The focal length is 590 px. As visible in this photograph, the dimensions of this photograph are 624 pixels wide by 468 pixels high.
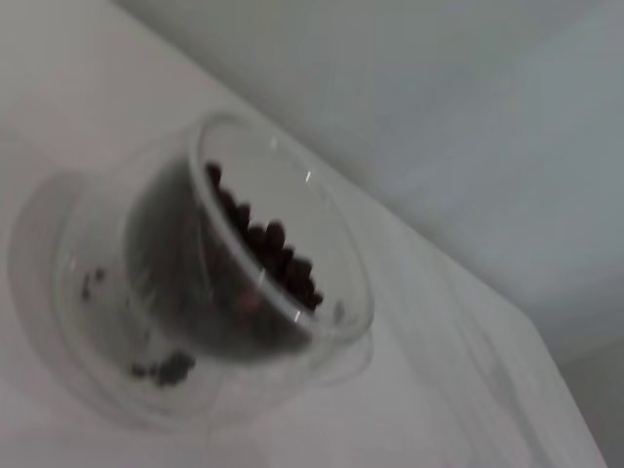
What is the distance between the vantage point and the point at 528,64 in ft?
1.57

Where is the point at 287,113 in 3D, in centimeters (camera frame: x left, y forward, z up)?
(1.4, 46.2, 9.6)

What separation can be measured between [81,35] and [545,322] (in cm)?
81.6

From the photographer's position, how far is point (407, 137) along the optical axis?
1.697 feet

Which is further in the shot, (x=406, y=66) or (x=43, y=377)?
(x=406, y=66)

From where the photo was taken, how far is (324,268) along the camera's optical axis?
1.232ft

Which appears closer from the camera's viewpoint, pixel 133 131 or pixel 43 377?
pixel 43 377

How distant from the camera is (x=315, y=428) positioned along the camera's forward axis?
0.27 meters

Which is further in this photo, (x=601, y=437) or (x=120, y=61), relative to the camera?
(x=601, y=437)

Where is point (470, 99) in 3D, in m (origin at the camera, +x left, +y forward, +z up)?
(-0.137, 0.496, 0.114)

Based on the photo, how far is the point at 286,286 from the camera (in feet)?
0.67

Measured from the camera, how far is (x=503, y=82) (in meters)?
0.49

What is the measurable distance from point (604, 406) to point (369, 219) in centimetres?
70.7

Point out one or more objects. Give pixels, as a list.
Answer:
- glass (224, 292)

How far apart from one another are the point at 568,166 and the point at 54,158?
52.0 centimetres

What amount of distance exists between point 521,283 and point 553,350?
11.22 inches

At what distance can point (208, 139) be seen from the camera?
13.37 inches

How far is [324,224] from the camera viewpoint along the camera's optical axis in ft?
1.36
